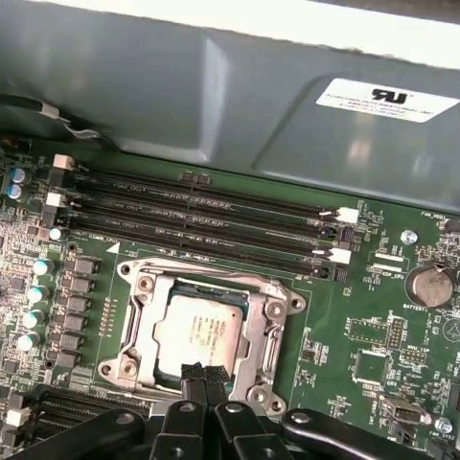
Query: From the camera, how far is the green motherboard at pixel 372,335 in cm?
Result: 20.2 centimeters
Query: Does the coin battery at pixel 427,285 fit in 1 centimeter of space side to side?
Result: No
Query: Quick one: depth of the coin battery at pixel 427,285 in cm?
Result: 19.5 centimeters
Query: How far is the silvery cpu cover at pixel 255,331 from where the picture was taken in cm?
Result: 19.8 centimeters
